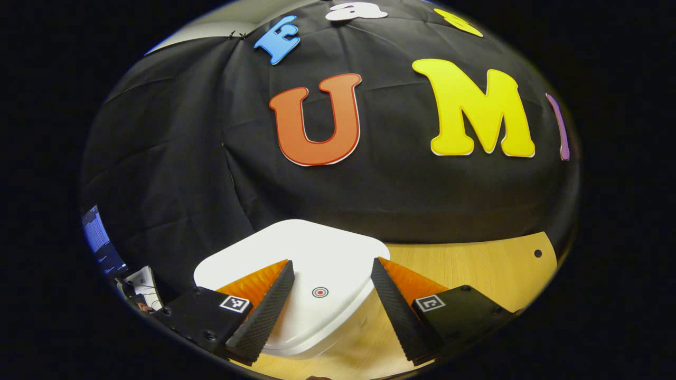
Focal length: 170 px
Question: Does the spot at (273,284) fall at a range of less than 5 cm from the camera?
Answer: nope

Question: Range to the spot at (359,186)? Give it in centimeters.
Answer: The camera is 45 cm from the spot at (359,186).

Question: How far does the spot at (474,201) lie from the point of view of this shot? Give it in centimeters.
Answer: It's about 34 cm away.

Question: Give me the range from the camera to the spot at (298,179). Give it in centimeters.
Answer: 51 cm or so.

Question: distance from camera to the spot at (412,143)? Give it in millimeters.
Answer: It's roughly 363 mm from the lens.

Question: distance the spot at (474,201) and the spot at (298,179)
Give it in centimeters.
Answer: 52 cm or so.

